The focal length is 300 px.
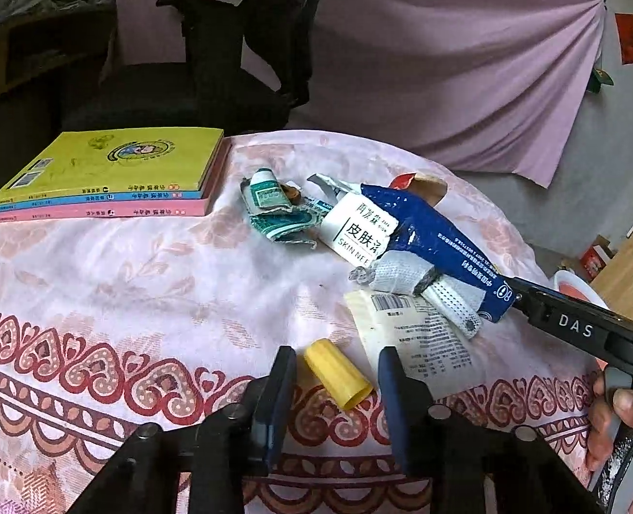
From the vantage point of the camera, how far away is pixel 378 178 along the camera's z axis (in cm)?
25.8

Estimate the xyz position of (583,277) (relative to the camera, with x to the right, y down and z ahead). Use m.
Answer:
(1.998, 0.102, 1.566)

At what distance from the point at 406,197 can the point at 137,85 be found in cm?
54.7

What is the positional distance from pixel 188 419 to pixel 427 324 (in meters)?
0.121

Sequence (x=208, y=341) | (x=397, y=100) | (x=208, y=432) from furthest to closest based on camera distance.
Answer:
(x=397, y=100), (x=208, y=341), (x=208, y=432)

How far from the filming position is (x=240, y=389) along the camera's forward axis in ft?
0.339

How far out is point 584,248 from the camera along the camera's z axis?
64.70 inches

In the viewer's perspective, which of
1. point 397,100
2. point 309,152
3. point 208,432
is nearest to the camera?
point 208,432

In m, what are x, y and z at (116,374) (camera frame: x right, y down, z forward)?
(-0.080, 0.044, 0.091)

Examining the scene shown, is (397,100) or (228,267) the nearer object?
(228,267)

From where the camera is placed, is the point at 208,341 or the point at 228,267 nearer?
the point at 208,341

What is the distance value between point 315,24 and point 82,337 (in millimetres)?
937

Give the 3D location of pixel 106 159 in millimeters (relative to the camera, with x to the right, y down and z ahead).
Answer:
(-173, -83, 191)

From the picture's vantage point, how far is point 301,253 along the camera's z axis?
0.559 ft

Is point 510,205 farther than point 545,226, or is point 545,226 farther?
point 545,226

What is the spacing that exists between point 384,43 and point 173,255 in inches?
37.28

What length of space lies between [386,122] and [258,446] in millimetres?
1061

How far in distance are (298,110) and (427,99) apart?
450 millimetres

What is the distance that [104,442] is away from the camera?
0.238 feet

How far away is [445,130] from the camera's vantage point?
979mm

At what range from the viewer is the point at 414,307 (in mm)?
150

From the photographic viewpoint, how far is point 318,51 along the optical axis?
749 mm

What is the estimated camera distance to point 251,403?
3.18 inches
